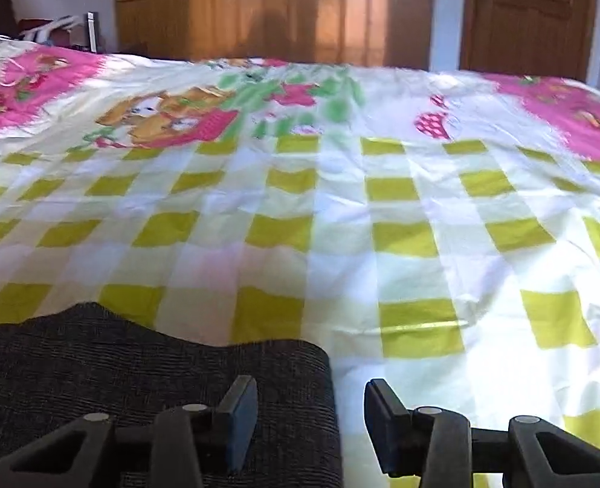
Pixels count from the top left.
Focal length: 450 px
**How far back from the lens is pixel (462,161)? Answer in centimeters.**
Approximately 52.8 centimeters

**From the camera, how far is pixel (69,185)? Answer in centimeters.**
Approximately 51.0 centimeters

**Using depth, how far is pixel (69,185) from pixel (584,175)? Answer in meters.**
Approximately 0.665 meters

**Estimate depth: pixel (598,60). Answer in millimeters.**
Approximately 2367 millimeters

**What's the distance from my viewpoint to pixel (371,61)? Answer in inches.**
Approximately 84.5 inches

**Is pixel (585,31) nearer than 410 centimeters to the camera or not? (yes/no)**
Yes

